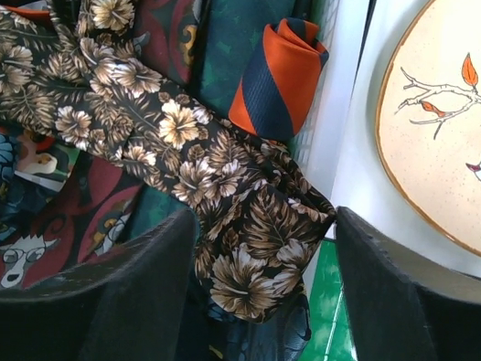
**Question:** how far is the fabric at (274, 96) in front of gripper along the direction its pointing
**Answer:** 1.9 inches in the pointing direction.

